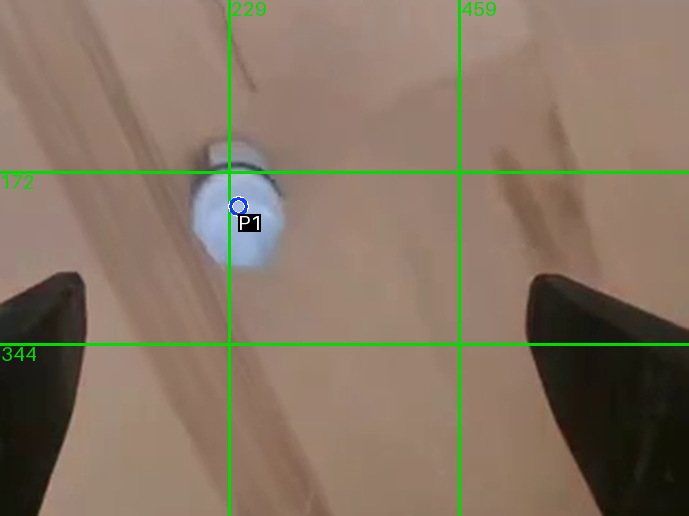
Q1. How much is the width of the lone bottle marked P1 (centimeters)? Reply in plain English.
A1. Around 2.0 centimetres, I'd say.

